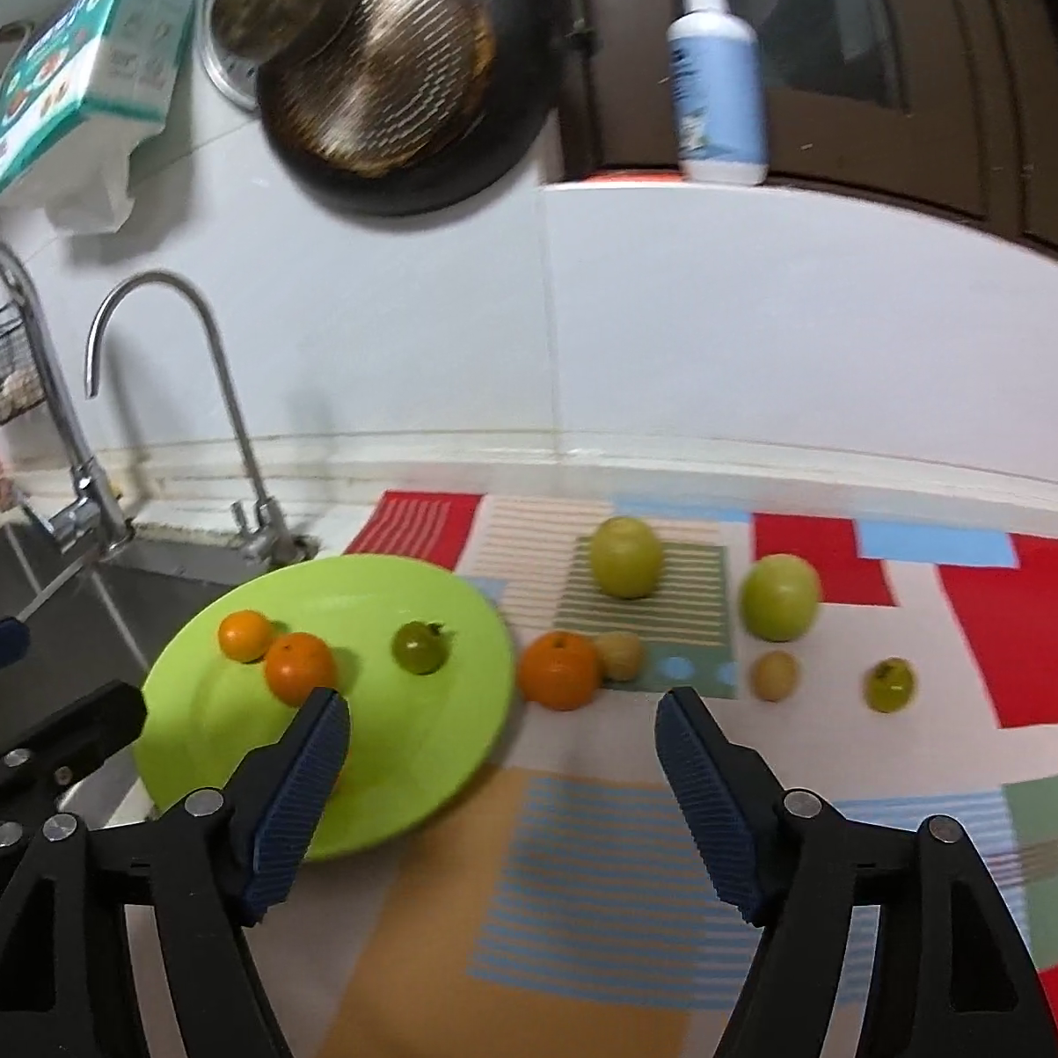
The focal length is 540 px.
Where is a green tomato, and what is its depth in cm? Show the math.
Location: (418, 645)
Edge pixels: (391, 648), (448, 648)
Size in pixels = 448 - 391 = 57 px
Actual size ≈ 3.0 cm
Distance = focal length · actual size / size in pixels = 540 · 3.0 / 57 = 28.4 cm
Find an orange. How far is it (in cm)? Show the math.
Location: (560, 669)
Edge pixels: (518, 671), (601, 671)
Size in pixels = 601 - 518 = 83 px
Actual size ≈ 4.0 cm
Distance = focal length · actual size / size in pixels = 540 · 4.0 / 83 = 26.0 cm
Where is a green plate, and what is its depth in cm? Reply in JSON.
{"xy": [423, 733], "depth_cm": 25.2}
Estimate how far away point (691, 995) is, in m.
0.138
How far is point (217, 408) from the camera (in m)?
0.480
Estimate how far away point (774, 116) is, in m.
0.269
